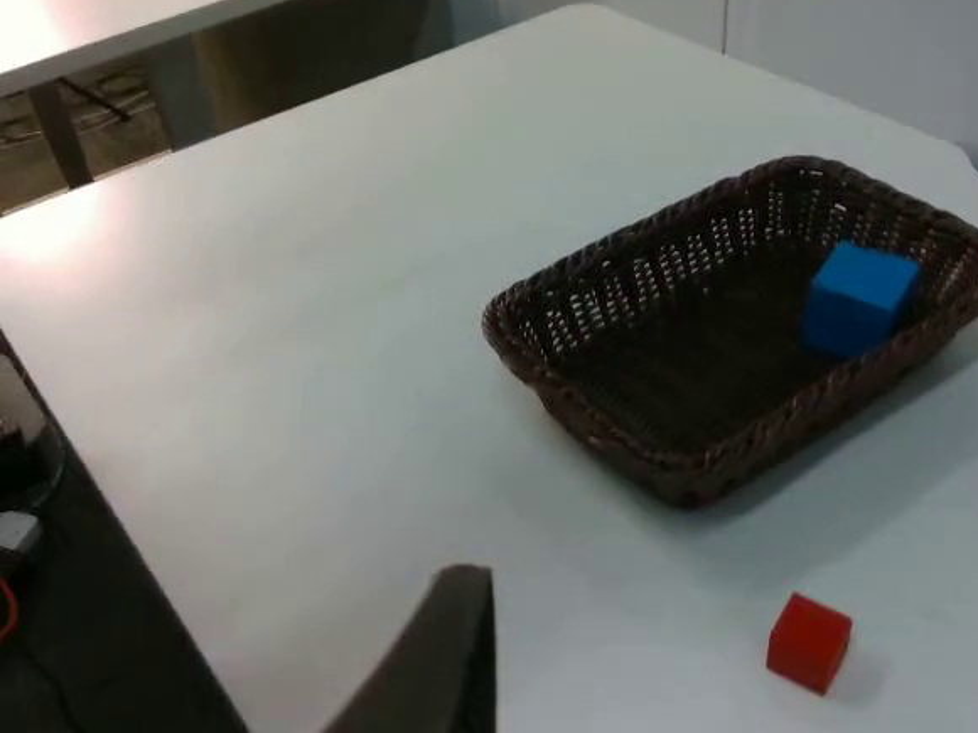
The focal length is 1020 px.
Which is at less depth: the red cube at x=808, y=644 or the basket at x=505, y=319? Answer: the red cube
